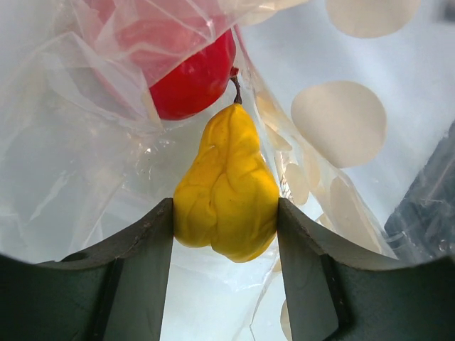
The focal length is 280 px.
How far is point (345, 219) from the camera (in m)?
0.263
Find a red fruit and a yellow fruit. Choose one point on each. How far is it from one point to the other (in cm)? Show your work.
Red fruit: pixel (196, 83), depth ≈ 16.2 cm
Yellow fruit: pixel (226, 195), depth ≈ 12.7 cm
Difference across the image ≈ 6.5 cm
Depth difference = 16.2 - 12.7 = 3.5 cm
Total distance = sqrt(difference across the image^2 + depth difference^2) = sqrt(6.5^2 + 3.5^2) = 7.4 cm
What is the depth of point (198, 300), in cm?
21.2
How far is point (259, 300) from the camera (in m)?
0.233
